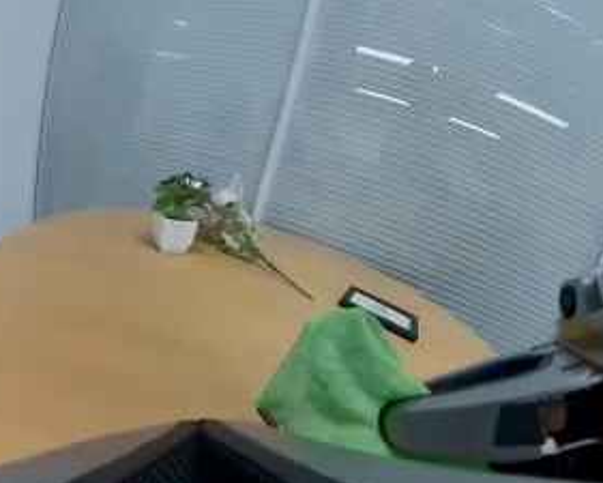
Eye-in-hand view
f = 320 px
Q: Please tell me the depth of the cloth as seen from the camera. (Unit: cm) Answer in a sentence. It may not be in the frame, in which case answer "n/a".
A: From where the picture was taken, the cloth is about 16.3 centimeters away.
Q: Guess how far the spot at pixel (425,149) is from the lens. (Unit: cm) Answer in a sentence.
A: Seen from the camera, the spot at pixel (425,149) lies at a depth of 96.4 centimeters.
